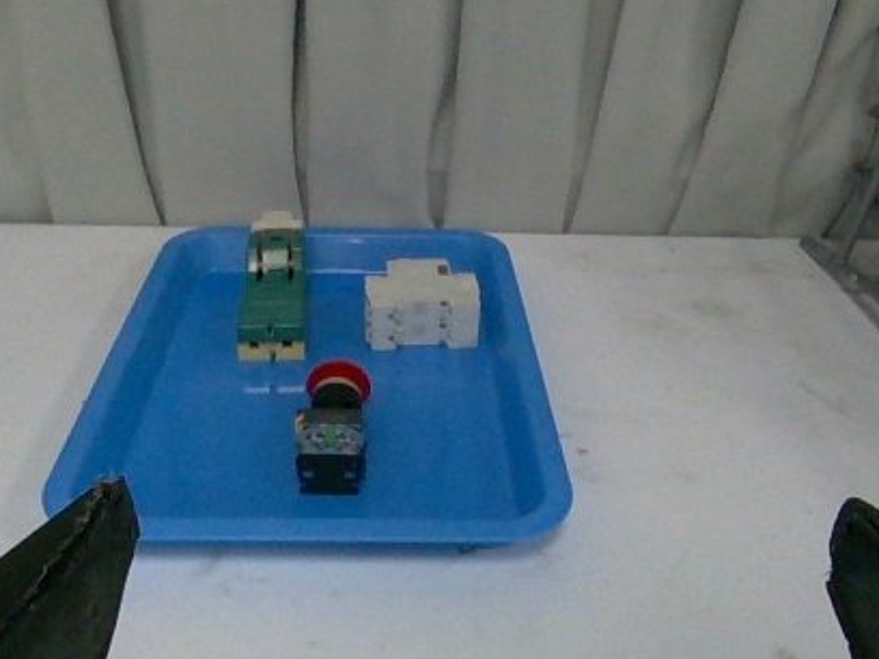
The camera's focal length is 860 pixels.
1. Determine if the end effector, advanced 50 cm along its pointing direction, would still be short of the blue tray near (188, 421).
No.
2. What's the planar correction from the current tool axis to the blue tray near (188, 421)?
13.2 cm left, 25.3 cm down.
